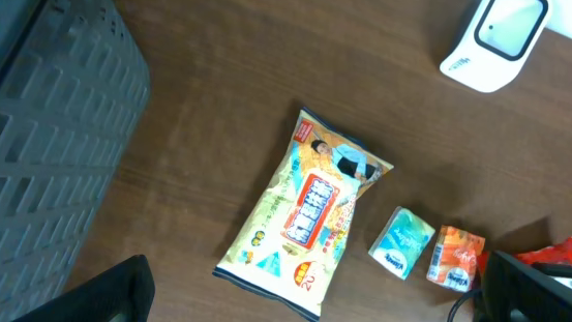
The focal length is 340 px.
- Measure the gap from the fingertips to the grey lattice crate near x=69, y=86.
A) 35 cm
B) 23 cm
C) 11 cm
D) 16 cm
- B
- how far from the bag near x=281, y=259 are the gripper tips right now
A) 66 cm
B) 136 cm
C) 15 cm
D) 32 cm
- D
